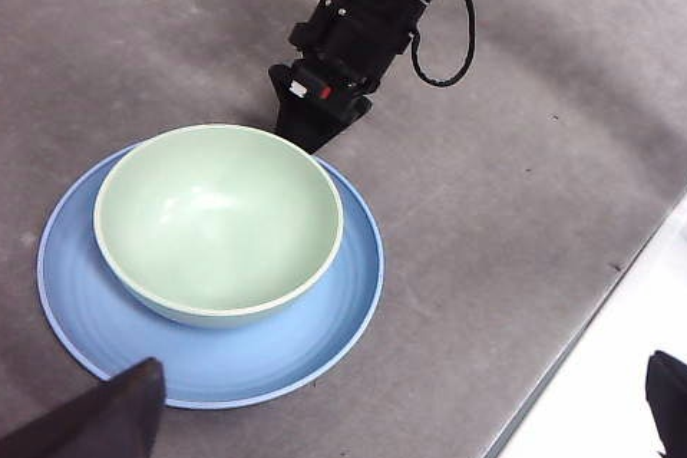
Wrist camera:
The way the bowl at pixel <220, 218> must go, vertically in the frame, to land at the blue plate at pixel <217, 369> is down.
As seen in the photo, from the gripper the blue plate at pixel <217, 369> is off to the left.
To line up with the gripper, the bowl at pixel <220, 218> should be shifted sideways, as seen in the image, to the right.
